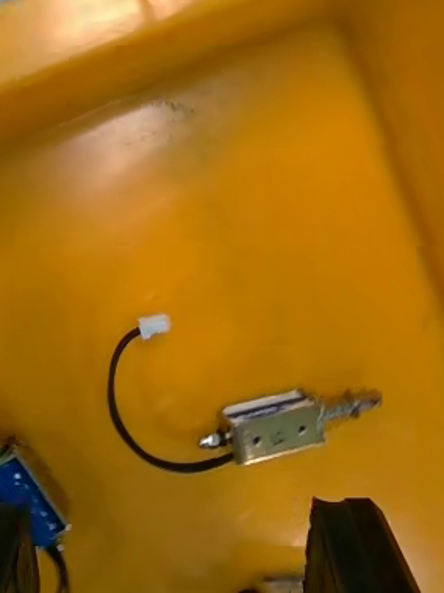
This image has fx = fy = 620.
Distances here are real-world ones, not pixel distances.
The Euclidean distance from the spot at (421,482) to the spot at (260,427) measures 74 millimeters.
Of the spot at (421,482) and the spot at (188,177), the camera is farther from the spot at (421,482).
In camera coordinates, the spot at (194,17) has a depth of 118 millimeters.
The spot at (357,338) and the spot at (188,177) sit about 79 millimeters from each other.
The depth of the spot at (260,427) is 194 millimeters.
